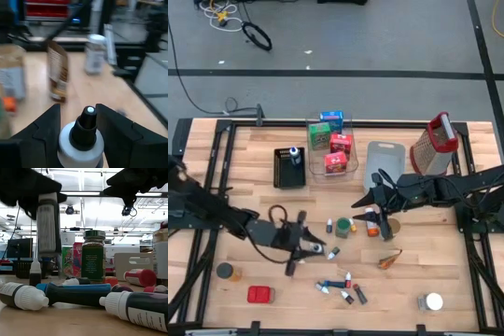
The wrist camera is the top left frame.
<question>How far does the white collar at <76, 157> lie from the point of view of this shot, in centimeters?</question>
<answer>It's 7.8 centimeters away.</answer>
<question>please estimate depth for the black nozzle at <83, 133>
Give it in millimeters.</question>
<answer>Its depth is about 75 millimeters.</answer>
